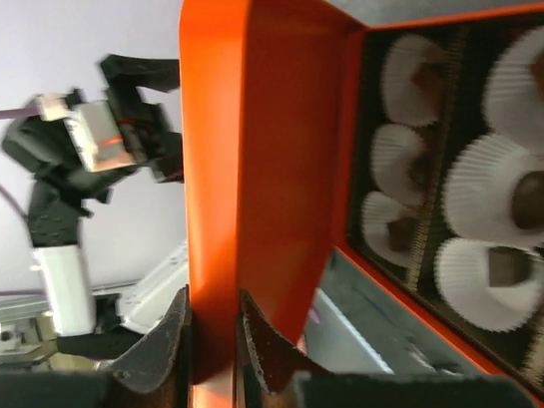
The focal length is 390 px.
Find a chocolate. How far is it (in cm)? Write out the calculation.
Position in the image: (503, 267)
Endpoints: (488, 266), (531, 266)
Apparent size = 531 - 488 = 43 px
Actual size ≈ 2.6 cm
Distance from the camera = focal length · actual size / apparent size = 390 · 2.6 / 43 = 23.6 cm
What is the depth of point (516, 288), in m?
0.24
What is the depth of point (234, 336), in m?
0.12
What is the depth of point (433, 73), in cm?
28.0
